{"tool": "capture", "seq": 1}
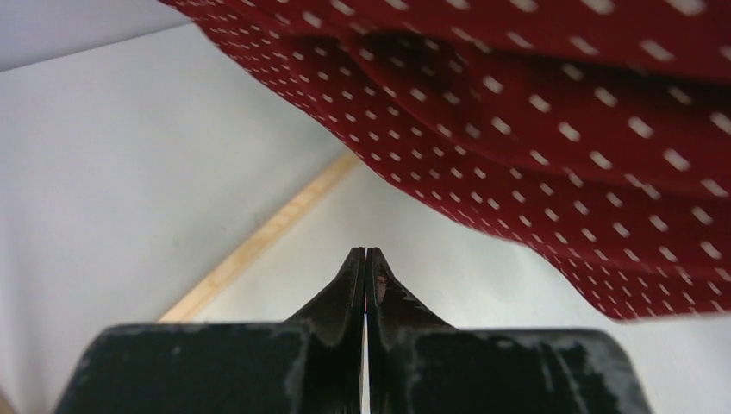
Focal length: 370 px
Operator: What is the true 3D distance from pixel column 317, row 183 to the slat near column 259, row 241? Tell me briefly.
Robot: Estimated: 0.082 m.
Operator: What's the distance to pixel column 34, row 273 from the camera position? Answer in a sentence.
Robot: It's 0.346 m away.
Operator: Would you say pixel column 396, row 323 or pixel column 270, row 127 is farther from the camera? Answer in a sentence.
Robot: That would be pixel column 270, row 127.
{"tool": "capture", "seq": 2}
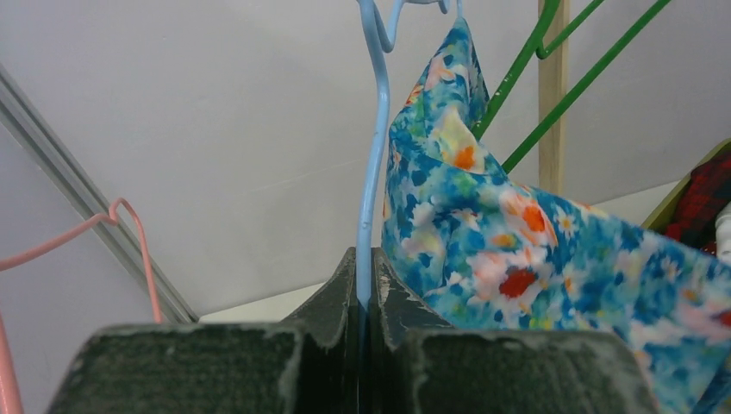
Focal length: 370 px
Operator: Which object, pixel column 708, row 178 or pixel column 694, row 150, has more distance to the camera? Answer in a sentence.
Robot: It's pixel column 694, row 150.
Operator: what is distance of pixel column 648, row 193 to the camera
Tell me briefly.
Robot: 0.722 m or so.
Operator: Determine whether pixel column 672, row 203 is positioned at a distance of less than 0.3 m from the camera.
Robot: no
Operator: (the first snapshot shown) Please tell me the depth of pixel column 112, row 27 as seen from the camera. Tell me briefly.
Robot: Approximately 0.385 m.
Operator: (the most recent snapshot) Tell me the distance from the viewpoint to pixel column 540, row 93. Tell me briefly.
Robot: Roughly 0.368 m.
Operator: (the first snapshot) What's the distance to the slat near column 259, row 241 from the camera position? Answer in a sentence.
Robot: The slat near column 259, row 241 sits about 0.367 m away.
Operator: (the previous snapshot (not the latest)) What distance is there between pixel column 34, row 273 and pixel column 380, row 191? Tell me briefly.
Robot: Roughly 0.338 m in a straight line.
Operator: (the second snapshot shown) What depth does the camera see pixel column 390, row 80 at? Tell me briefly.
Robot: Approximately 0.558 m.
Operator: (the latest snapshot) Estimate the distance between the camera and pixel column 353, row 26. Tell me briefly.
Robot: Close to 0.510 m.
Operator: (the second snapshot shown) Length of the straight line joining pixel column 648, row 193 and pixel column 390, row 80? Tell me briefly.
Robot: approx 0.563 m
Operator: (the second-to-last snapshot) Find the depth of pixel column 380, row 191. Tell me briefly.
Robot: 0.390 m or so.
